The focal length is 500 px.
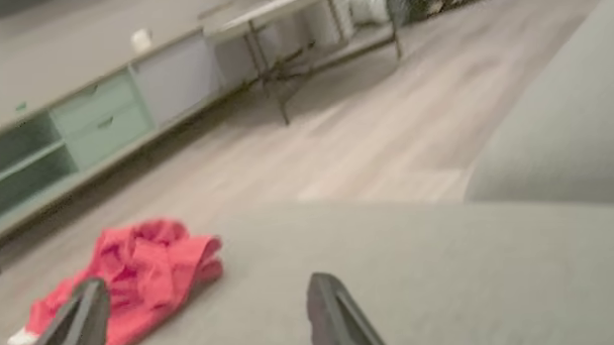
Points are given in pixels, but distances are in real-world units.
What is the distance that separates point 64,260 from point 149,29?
4.711 feet

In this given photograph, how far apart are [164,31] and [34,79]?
0.779 metres

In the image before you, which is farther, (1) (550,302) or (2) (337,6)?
(2) (337,6)

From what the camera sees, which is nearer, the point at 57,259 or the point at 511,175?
the point at 511,175

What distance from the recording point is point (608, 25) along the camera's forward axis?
770 millimetres

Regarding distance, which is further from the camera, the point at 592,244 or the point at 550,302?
the point at 592,244

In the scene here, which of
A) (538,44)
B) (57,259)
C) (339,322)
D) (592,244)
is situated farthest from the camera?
(538,44)

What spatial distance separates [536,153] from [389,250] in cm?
23.9

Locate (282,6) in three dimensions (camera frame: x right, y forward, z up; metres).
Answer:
(-0.111, 2.128, 0.654)

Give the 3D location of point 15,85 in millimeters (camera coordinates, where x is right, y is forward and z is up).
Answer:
(-1276, 2072, 403)

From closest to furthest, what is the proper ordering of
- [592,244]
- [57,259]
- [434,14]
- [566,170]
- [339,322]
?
[339,322], [592,244], [566,170], [57,259], [434,14]

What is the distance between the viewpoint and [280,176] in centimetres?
169.3

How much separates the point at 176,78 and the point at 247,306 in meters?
2.262

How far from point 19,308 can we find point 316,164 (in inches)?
42.07

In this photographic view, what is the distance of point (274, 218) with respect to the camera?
524 mm

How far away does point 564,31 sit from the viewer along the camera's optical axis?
2.087 meters

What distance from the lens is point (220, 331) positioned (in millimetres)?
350

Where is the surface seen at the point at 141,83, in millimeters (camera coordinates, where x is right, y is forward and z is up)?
(-769, 2314, 423)

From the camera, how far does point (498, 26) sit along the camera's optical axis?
8.208ft

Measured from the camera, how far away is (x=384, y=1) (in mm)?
3308

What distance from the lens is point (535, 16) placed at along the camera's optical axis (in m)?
2.452

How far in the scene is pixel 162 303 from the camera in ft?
1.229

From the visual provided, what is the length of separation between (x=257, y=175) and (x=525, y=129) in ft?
4.154
